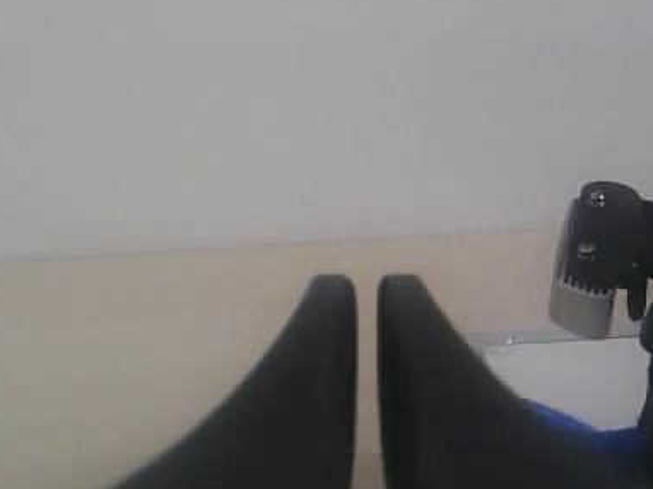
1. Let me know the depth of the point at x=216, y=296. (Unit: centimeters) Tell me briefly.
Somewhere near 64.9 centimetres.
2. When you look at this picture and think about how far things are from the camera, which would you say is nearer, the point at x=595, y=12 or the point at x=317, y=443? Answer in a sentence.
Pretty sure it's the point at x=317, y=443.
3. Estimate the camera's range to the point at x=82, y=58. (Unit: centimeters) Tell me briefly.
Roughly 63.7 centimetres.
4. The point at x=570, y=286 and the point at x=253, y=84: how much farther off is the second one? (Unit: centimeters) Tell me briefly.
About 29.0 centimetres further away.
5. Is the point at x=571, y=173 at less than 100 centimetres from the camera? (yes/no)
yes
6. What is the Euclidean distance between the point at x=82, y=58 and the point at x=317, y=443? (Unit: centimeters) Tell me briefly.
About 61.1 centimetres apart.
